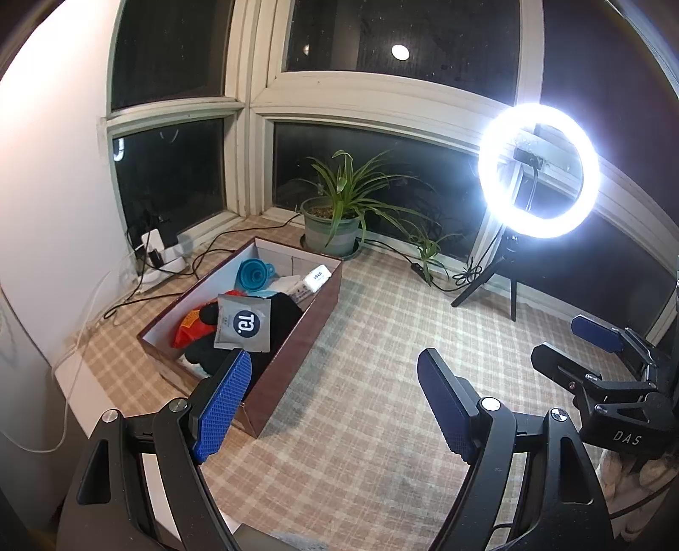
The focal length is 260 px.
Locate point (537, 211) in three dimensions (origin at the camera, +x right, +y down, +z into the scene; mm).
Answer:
(484, -169, 472)

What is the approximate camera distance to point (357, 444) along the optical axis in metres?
0.294

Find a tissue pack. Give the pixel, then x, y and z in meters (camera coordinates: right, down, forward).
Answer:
(316, 278), at (-0.027, -0.006, 0.386)

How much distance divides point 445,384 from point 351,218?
56.6 centimetres

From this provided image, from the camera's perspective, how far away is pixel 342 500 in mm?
229

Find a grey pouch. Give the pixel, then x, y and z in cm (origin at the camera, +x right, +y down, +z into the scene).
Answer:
(243, 322), at (-12.0, 5.3, 32.5)

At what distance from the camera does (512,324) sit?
50.6 cm

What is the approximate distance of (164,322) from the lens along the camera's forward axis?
1.029 feet

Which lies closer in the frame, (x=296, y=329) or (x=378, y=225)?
(x=296, y=329)

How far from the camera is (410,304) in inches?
20.98

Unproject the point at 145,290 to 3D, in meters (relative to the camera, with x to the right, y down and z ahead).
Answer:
(-0.421, 0.020, 0.472)

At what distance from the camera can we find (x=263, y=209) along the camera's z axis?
80.8 centimetres

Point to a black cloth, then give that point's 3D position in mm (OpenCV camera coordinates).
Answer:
(280, 326), at (-76, 63, 355)

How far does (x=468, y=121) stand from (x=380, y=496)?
0.674 m

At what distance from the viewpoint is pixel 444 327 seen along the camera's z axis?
0.488 metres

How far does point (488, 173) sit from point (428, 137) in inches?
7.54

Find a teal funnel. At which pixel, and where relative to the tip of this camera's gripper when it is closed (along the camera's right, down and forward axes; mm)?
(253, 276), offset (-154, -46, 351)

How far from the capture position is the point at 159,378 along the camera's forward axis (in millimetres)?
325

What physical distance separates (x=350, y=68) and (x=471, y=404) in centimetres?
69.2

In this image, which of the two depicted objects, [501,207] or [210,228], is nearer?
[501,207]

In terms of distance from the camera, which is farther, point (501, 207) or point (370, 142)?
point (370, 142)
